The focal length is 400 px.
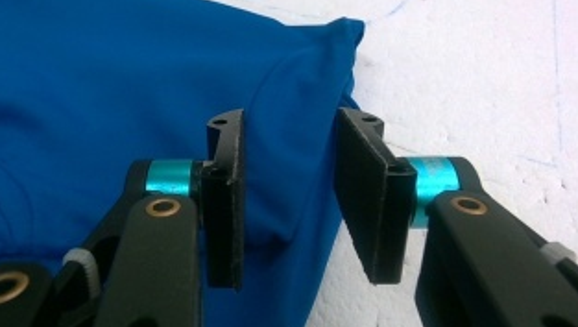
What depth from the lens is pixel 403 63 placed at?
188 millimetres

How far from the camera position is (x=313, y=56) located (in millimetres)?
175

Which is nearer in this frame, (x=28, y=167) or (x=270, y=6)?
(x=28, y=167)

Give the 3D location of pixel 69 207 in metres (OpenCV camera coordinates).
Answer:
(-0.071, 0.014, 0.125)

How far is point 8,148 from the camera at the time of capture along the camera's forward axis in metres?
0.140

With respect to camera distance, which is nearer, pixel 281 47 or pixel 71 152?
pixel 71 152

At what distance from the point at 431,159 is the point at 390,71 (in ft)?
0.355

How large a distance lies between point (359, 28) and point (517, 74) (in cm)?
7.3

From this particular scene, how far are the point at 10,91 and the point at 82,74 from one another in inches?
1.14

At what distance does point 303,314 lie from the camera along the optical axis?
0.407ft

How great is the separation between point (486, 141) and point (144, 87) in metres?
0.139

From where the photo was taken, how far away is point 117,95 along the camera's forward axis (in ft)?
0.517

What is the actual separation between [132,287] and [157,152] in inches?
3.70

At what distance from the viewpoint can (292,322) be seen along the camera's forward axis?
0.393ft

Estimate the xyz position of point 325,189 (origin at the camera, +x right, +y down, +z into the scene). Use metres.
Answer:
(0.012, 0.008, 0.137)

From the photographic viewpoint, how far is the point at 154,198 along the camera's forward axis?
70mm

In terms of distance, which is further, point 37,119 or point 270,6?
point 270,6

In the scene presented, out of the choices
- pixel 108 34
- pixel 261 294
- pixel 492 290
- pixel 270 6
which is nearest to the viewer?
pixel 492 290

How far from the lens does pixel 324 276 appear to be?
0.435 feet

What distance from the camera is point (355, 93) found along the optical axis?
0.576 feet

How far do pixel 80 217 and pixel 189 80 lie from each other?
0.230 feet

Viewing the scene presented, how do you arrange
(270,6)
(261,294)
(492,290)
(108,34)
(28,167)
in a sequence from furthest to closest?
(270,6) > (108,34) > (28,167) > (261,294) > (492,290)

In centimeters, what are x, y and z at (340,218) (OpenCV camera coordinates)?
(1.6, 1.8, 13.2)
